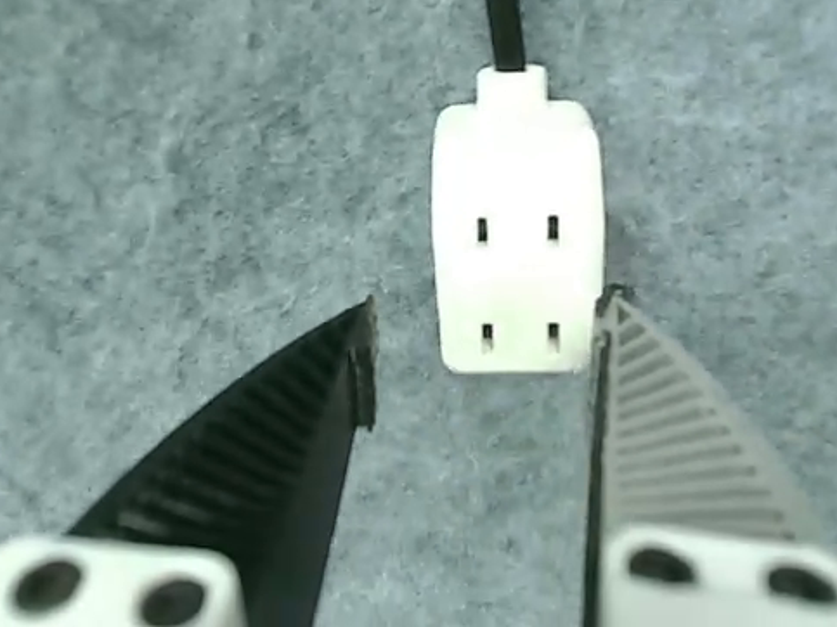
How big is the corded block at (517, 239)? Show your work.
Real size ≈ 5.1 cm
Edge pixels: (514, 73), (521, 371)
Size in the image = sqrt((521 - 514)^2 + (371 - 73)^2) = 298 px
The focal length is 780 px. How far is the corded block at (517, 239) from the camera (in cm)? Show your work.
Distance from the camera = focal length * real size / size in the image = 780 * 5.1 / 298 = 13.3 cm
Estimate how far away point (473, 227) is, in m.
0.129
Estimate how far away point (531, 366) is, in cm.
13.5
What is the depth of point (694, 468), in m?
0.086
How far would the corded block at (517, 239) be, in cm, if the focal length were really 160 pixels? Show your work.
Distance from the camera = focal length * real size / size in the image = 160 * 5.1 / 298 = 2.7 cm
